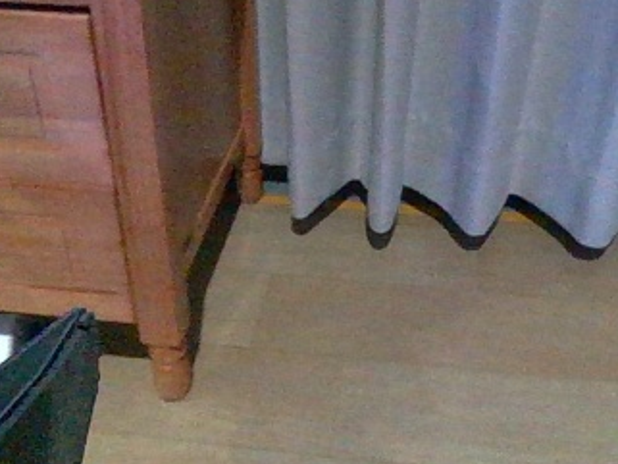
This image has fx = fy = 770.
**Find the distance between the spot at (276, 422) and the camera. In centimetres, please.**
76.7

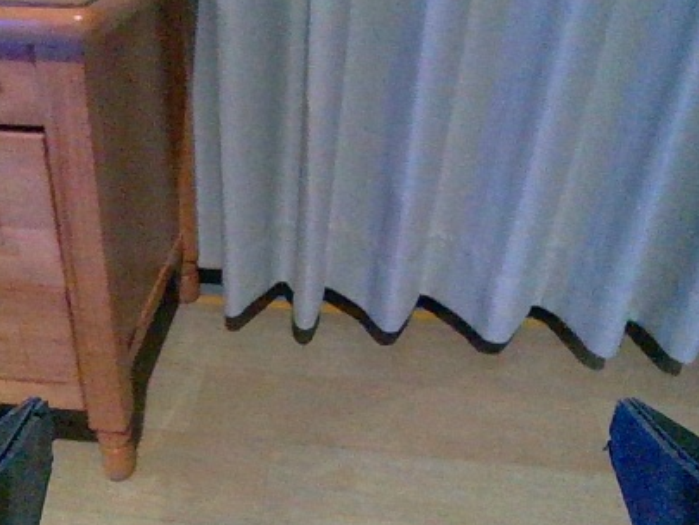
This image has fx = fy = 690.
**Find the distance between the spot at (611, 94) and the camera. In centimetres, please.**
82.8

